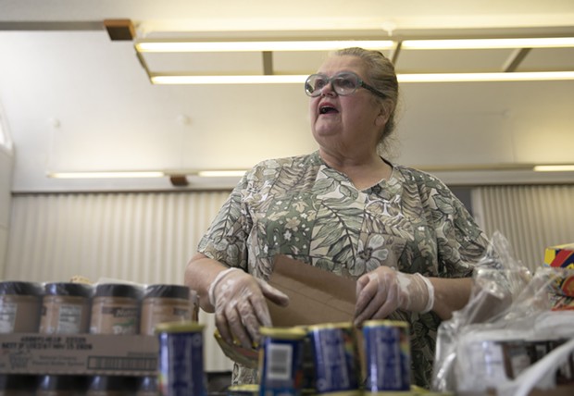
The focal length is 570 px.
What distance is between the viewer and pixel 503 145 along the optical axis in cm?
774

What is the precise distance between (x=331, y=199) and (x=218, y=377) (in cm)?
489

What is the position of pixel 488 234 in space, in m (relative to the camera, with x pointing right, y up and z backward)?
(2.85, -0.52, -8.00)

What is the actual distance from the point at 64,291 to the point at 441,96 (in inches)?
262

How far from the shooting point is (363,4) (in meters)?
4.20

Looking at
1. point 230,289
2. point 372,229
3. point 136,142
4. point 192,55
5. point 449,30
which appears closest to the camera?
point 230,289

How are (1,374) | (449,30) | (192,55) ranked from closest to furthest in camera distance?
1. (1,374)
2. (449,30)
3. (192,55)

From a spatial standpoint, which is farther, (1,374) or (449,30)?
(449,30)

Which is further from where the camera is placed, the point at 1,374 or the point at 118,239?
the point at 118,239

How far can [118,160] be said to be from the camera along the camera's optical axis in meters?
7.84

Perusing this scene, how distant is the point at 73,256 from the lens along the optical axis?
8.23 meters

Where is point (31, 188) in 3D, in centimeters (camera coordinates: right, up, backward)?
(-372, 14, -822)

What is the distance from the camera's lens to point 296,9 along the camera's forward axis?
4.15 metres

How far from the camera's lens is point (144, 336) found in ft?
3.32

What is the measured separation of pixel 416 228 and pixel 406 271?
0.13 meters

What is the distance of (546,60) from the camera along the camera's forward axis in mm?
6273

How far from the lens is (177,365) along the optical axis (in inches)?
33.8

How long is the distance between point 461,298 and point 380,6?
126 inches

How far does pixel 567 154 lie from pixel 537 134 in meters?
0.61

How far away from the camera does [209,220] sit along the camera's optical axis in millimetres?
8344

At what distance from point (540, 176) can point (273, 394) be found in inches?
328

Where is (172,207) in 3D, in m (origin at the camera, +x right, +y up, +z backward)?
(-1.69, -0.14, -8.35)

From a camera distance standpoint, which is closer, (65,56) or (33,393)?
(33,393)
